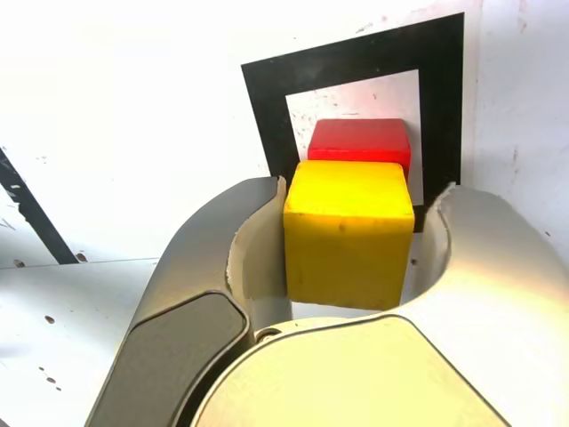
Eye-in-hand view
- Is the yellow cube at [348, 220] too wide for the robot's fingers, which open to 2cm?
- Yes.
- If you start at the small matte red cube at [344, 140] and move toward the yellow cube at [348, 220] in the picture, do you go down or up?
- Down.
